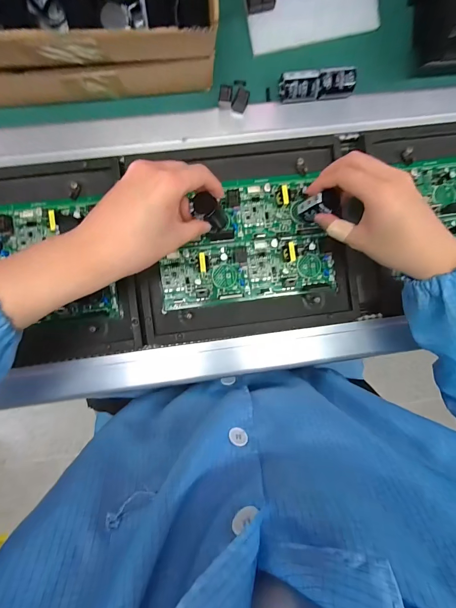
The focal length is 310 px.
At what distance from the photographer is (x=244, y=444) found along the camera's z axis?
12.06 inches

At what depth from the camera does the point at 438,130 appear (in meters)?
0.403

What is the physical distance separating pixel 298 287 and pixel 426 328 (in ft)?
0.480

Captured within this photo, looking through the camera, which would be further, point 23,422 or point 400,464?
point 23,422

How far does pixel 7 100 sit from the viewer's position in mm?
345

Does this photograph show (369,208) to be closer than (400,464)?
No

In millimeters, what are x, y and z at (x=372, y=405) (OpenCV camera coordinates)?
(152, 106, 325)

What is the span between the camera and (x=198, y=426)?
33.3 centimetres

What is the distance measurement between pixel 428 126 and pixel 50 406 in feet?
4.277

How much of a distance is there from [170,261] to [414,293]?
270 mm

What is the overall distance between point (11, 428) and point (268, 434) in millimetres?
1139

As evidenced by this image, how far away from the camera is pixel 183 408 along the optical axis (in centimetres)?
36.6

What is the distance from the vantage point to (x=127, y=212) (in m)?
0.249

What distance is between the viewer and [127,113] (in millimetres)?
408

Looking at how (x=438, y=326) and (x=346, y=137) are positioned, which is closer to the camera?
(x=438, y=326)

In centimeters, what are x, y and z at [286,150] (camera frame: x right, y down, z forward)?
(7.5, -19.4, 39.4)

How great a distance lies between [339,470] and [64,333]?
13.03 inches

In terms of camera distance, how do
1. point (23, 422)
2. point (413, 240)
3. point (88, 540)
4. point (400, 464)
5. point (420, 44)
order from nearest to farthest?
point (88, 540) → point (400, 464) → point (413, 240) → point (420, 44) → point (23, 422)

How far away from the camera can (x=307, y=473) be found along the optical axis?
0.253 meters

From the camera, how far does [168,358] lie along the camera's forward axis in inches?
28.30

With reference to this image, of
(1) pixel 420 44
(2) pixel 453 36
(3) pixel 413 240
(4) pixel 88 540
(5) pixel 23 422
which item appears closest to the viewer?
(4) pixel 88 540

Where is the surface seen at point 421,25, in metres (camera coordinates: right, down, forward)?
(0.235, -0.338, 0.377)

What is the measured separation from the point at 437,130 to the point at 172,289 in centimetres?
39.7
